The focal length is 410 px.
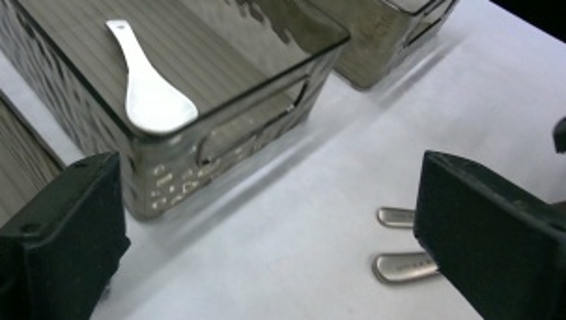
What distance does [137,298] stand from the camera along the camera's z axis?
199 mm

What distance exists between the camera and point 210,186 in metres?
0.248

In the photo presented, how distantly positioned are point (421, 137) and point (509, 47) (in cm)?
19.8

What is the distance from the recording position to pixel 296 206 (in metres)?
0.257

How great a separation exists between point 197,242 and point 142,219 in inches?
1.29

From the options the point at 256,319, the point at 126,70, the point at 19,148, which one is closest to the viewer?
the point at 19,148

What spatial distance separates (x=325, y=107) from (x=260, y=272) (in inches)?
5.70

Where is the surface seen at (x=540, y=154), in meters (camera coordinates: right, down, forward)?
(0.208, -0.005, 0.352)

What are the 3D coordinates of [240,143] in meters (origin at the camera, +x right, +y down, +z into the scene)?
(-0.025, -0.010, 0.234)

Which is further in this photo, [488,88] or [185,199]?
[488,88]

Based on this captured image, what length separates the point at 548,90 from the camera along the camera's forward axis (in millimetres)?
412

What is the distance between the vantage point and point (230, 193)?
0.818ft

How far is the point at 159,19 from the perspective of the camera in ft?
1.062

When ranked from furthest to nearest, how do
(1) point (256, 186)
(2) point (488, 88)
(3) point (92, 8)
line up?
(2) point (488, 88)
(3) point (92, 8)
(1) point (256, 186)

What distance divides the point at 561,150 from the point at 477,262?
0.704 feet

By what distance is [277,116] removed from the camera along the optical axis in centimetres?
25.4

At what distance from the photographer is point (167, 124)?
0.238 meters

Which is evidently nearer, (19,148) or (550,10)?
(19,148)

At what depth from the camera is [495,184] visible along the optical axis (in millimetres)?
85

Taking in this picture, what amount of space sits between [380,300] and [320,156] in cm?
10.0

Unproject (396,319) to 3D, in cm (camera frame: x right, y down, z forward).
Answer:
(6.1, 8.7, 23.2)

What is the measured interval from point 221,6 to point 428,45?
0.690 feet

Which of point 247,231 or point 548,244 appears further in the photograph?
point 247,231
